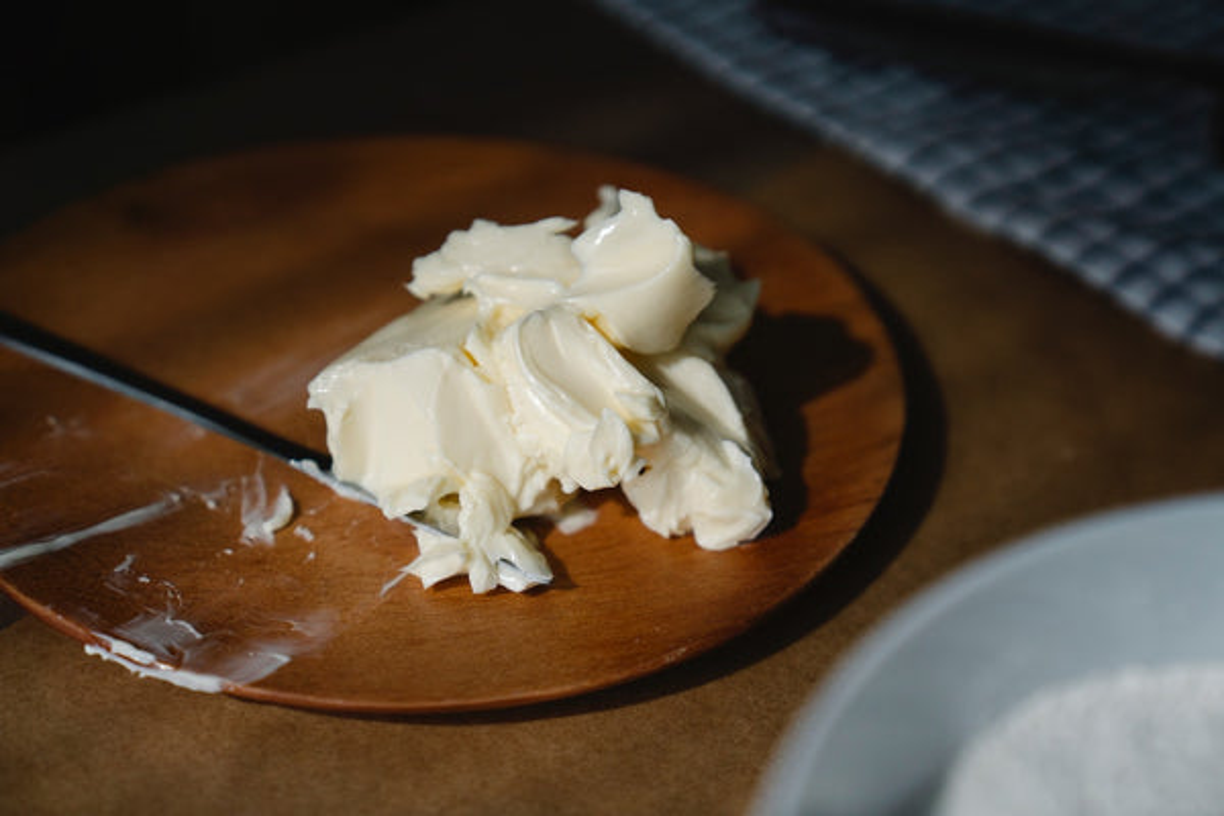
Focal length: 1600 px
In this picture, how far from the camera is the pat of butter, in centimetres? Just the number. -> 31.2
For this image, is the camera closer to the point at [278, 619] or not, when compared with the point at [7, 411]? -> Yes.
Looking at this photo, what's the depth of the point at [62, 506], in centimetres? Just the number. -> 33.7
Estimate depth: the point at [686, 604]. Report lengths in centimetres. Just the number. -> 31.4
